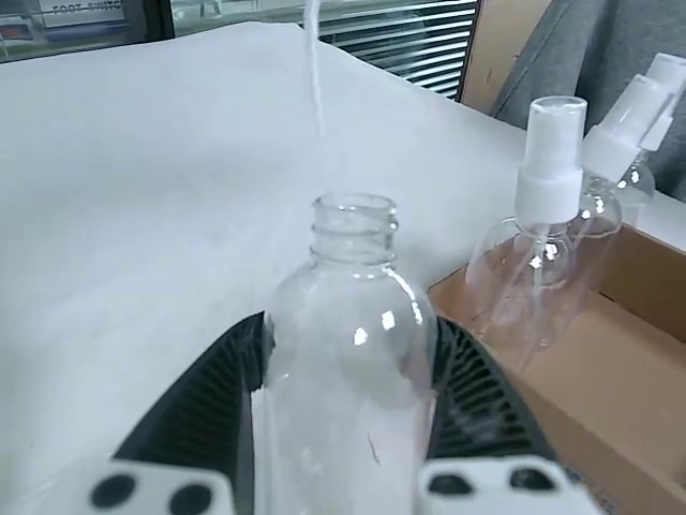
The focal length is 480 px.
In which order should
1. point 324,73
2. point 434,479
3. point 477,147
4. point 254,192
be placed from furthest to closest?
point 324,73
point 477,147
point 254,192
point 434,479

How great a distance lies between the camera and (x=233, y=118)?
456mm

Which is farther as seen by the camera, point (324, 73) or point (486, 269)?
point (324, 73)

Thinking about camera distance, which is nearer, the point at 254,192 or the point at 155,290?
the point at 155,290

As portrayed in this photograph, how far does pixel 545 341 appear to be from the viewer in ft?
0.88

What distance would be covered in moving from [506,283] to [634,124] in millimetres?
82

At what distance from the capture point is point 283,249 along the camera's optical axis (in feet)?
1.04

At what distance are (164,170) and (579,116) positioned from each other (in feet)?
1.02

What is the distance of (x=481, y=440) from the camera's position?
0.09 metres

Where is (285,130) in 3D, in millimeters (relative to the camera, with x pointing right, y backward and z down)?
(-62, -448, -118)

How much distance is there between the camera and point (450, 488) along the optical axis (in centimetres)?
7.3

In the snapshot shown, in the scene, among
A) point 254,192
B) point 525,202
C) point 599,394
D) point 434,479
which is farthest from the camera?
point 254,192

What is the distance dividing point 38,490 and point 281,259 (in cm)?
17.1

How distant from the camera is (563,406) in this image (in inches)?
7.27

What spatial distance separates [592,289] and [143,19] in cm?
62.9

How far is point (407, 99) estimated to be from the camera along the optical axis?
1.754ft

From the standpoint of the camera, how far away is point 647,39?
1.290 feet

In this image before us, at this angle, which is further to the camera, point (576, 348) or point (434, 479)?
point (576, 348)

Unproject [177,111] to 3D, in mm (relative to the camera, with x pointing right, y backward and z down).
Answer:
(-166, -458, -139)

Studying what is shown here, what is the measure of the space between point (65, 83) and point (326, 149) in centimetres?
28.5

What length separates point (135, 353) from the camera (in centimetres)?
24.4

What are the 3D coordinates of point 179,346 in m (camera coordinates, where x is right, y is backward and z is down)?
(-0.089, -0.250, 0.045)

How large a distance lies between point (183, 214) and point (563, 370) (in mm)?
259
